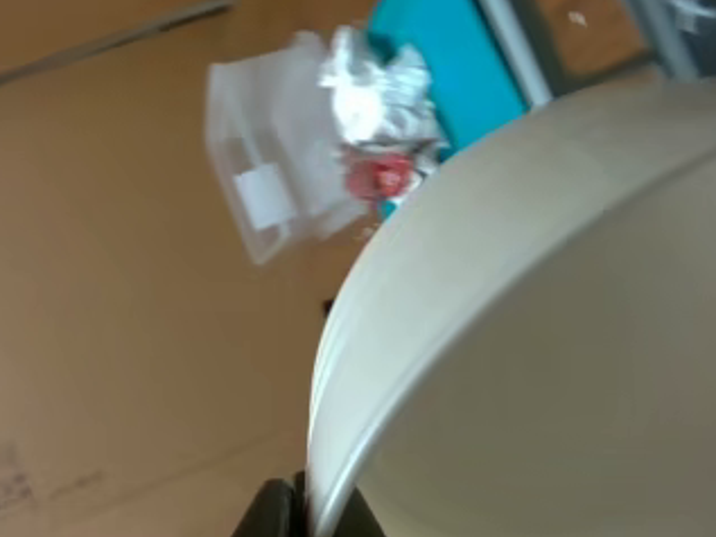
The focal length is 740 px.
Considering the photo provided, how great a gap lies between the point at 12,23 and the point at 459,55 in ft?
1.981

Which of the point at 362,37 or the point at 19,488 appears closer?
the point at 362,37

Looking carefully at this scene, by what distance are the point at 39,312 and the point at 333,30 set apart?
0.605 m

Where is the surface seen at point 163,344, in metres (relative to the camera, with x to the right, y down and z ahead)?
(-0.284, 0.110, 1.056)

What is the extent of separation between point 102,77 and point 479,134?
2.478 feet

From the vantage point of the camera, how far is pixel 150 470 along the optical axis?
1.042 metres

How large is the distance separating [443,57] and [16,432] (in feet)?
2.723

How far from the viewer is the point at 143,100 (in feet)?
3.490

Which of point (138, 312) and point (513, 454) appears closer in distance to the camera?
point (513, 454)

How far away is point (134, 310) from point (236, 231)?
189mm

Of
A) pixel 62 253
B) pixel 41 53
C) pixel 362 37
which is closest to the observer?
pixel 362 37

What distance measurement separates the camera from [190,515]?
105.3 centimetres

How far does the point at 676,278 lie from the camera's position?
0.438 feet

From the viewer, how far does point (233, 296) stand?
1.087 meters

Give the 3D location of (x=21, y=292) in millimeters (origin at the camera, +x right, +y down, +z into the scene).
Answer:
(-478, 34, 1008)

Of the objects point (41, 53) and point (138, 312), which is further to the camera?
point (138, 312)

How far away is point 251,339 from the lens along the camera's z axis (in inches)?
42.90

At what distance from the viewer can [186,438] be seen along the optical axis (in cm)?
105.7

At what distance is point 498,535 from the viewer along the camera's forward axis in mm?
144

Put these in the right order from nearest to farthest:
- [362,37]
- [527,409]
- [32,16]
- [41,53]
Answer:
[527,409], [362,37], [32,16], [41,53]

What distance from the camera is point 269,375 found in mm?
1094

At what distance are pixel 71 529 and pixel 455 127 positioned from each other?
2.729ft

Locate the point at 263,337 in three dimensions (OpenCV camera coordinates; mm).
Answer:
(-143, 103, 1095)
